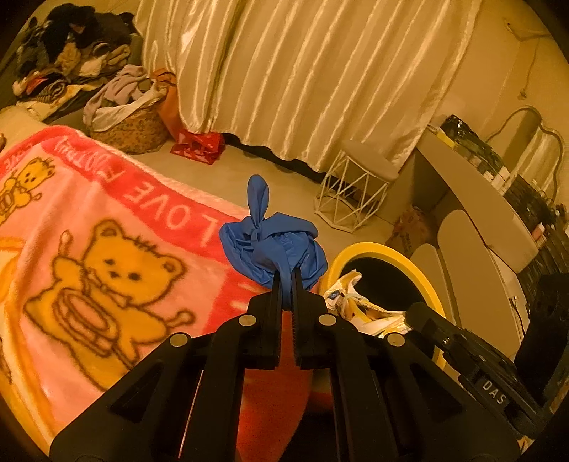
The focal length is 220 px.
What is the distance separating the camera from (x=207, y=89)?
3.460 feet

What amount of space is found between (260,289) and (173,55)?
5.075ft

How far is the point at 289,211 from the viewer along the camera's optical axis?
123.4 centimetres

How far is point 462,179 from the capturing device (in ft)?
2.09

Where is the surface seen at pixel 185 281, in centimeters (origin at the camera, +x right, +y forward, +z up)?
(-11.9, 23.9, -6.6)

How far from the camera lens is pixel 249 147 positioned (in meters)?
1.48

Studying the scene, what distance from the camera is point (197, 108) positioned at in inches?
43.97

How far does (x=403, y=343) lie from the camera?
0.06 meters

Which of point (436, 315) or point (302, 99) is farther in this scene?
point (302, 99)

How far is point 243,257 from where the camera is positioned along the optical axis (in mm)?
132

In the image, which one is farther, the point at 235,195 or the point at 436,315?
the point at 235,195

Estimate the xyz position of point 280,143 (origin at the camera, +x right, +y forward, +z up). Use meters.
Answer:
(-0.024, 1.316, 0.527)

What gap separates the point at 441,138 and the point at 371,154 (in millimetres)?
447

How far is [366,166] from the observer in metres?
0.98

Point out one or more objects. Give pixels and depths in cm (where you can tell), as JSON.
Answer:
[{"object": "pink teddy-bear blanket", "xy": [89, 248]}, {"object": "crumpled blue rubber glove", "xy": [274, 248], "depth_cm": 12.3}]

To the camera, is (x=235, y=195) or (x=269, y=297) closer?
(x=269, y=297)

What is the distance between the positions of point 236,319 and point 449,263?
2.611 ft

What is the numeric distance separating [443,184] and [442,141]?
484 mm
